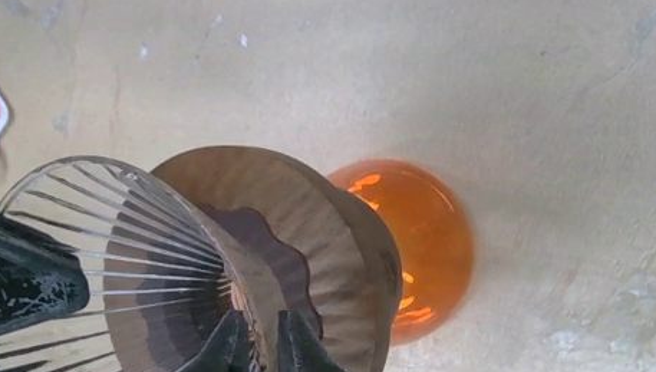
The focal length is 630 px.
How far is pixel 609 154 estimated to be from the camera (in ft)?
0.888

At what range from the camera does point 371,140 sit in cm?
31.5

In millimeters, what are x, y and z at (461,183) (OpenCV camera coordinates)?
(61, -1, 297)

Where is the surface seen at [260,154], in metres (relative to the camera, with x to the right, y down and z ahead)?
(-0.019, -0.009, 0.176)

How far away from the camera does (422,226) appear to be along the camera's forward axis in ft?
0.956

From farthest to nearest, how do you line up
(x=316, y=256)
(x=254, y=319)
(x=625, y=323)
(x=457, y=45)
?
(x=457, y=45)
(x=625, y=323)
(x=316, y=256)
(x=254, y=319)

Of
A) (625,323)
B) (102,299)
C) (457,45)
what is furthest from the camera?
(457,45)

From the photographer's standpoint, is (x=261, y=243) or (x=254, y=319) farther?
(x=261, y=243)

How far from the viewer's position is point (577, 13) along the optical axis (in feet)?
0.903

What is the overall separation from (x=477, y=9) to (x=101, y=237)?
0.195m

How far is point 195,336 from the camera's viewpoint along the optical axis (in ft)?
0.639

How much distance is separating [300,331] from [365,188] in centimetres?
18.2

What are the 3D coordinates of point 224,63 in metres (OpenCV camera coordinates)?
(-0.058, -0.067, 0.351)

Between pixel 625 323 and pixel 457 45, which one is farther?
pixel 457 45

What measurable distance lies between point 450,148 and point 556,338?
0.319ft

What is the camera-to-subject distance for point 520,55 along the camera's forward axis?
28.5 centimetres

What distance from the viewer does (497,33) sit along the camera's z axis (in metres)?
0.289

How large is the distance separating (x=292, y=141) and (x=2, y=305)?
0.661 ft

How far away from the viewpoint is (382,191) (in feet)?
0.980

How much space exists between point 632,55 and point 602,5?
24 mm

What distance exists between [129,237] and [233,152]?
42 mm

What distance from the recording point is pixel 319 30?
1.067 ft

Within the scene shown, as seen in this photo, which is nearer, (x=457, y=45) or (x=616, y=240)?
(x=616, y=240)
